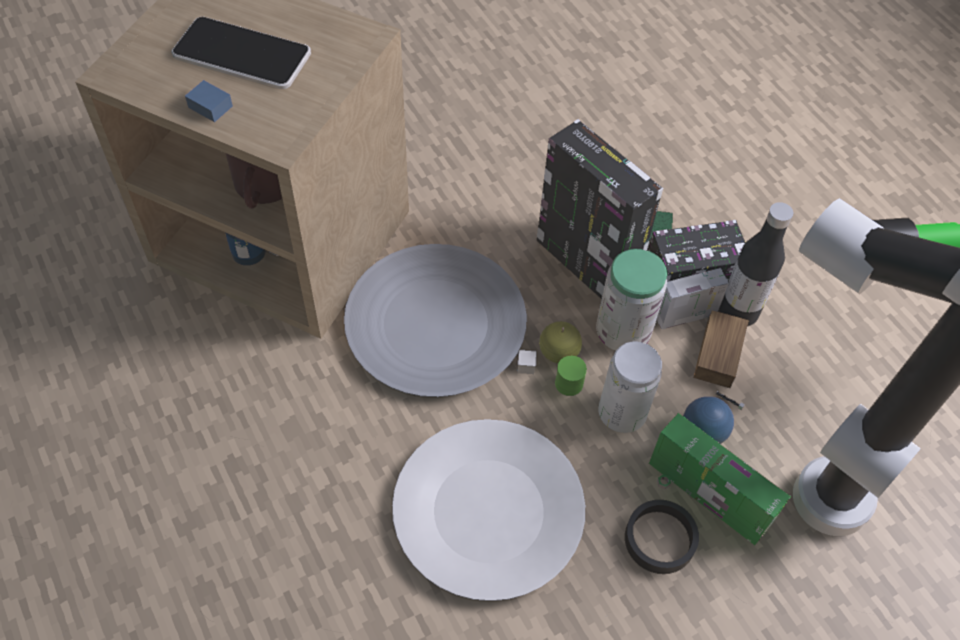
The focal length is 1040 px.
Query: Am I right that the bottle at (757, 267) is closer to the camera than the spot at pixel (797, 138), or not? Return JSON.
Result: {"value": true}
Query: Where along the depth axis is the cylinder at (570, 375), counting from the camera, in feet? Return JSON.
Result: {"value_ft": 4.6}
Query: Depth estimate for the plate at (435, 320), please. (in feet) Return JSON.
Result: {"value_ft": 4.9}
